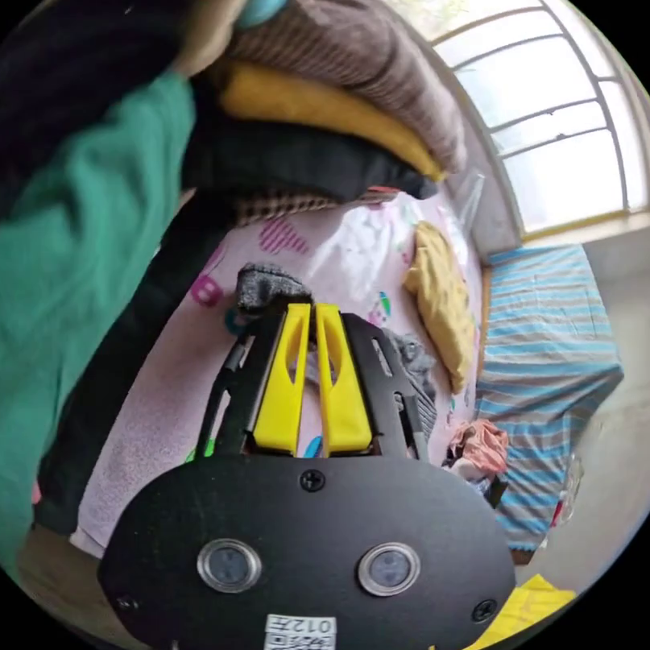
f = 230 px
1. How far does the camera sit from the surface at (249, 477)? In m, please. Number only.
0.048
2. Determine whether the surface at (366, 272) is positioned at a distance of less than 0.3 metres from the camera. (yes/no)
No.
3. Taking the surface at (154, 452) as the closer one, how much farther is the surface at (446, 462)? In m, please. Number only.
0.625
